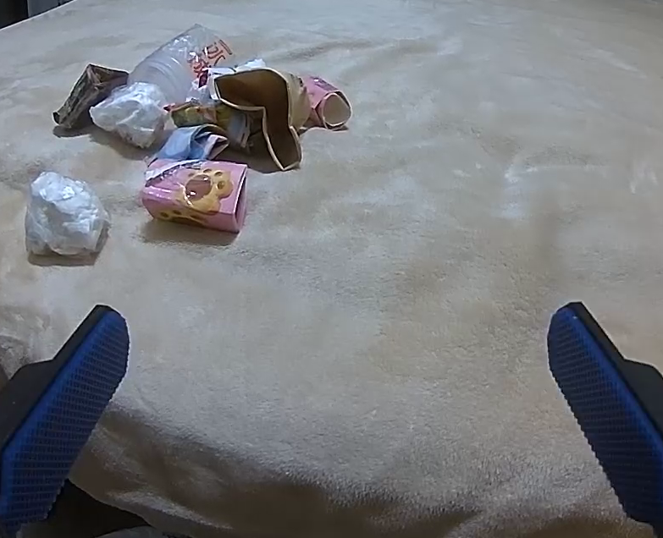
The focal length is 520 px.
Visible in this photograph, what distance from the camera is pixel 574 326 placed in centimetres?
10.2

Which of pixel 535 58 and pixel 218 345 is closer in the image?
pixel 218 345

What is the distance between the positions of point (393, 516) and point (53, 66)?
550mm

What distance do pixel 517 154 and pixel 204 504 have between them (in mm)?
331

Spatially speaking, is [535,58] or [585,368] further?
[535,58]

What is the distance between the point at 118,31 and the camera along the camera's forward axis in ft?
1.969

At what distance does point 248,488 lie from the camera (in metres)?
0.252

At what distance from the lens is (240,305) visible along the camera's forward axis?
11.16 inches

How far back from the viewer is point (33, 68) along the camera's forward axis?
0.490m

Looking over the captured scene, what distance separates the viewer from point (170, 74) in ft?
1.209

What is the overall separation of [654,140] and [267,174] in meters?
0.355

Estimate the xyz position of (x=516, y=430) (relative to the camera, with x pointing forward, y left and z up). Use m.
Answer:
(0.232, -0.087, -0.080)

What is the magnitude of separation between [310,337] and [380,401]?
50 millimetres

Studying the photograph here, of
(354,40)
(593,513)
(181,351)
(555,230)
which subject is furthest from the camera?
(354,40)

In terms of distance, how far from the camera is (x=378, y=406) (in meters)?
0.244

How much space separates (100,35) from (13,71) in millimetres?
144

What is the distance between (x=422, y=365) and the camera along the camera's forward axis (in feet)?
0.833

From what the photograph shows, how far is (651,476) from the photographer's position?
0.223 feet

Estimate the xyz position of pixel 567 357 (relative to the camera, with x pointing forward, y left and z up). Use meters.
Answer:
(0.104, -0.051, -0.021)

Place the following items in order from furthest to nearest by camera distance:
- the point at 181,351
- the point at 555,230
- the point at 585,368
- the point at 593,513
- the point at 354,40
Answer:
the point at 354,40
the point at 555,230
the point at 181,351
the point at 593,513
the point at 585,368

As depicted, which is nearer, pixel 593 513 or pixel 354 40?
pixel 593 513

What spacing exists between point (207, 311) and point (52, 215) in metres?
0.116

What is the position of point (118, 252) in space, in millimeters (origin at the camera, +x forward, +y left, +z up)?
(308, 133, 7)
